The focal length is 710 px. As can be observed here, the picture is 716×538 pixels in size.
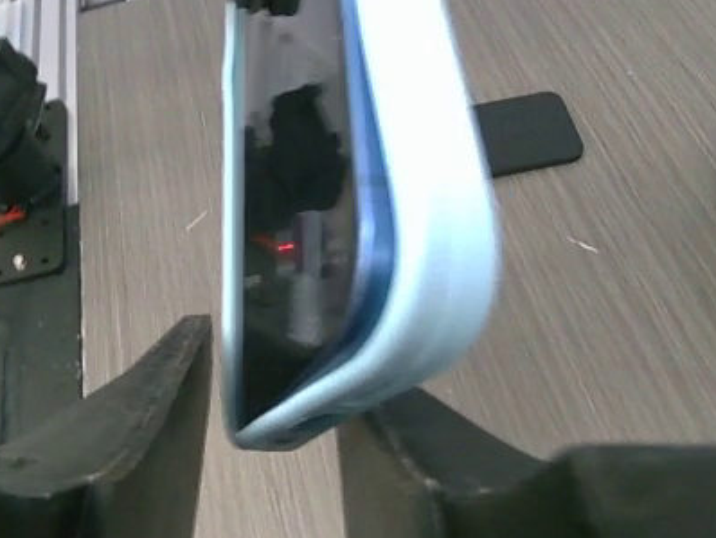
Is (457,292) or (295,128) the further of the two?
(295,128)

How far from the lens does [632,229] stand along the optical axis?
519 mm

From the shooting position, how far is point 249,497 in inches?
17.44

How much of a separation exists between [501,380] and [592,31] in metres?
0.335

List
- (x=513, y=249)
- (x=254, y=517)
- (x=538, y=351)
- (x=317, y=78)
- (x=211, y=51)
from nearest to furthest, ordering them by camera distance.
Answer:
(x=317, y=78)
(x=254, y=517)
(x=538, y=351)
(x=513, y=249)
(x=211, y=51)

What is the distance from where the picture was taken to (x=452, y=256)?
0.264ft

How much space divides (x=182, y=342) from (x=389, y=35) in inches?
2.66

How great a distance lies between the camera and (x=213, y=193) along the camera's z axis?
574 millimetres

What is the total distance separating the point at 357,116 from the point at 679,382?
43.0 centimetres

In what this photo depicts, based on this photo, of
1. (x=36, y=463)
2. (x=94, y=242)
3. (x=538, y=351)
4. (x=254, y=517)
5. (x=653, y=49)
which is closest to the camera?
(x=36, y=463)

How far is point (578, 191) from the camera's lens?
1.770 ft

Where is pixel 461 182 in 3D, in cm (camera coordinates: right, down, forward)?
(1.2, -1.0, 8.3)

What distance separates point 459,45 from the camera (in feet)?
2.073

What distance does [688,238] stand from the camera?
510 mm

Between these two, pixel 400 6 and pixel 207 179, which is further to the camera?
pixel 207 179

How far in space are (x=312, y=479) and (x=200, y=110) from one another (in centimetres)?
34.7

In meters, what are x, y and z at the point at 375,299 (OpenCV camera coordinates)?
(0.002, 0.003, 0.080)

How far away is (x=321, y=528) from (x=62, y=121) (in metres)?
0.437

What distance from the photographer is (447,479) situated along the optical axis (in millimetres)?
71

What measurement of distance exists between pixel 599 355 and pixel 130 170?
40.0 centimetres

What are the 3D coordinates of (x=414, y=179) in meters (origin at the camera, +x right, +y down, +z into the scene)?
(0.006, -0.010, 0.081)

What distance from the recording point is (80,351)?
0.508m
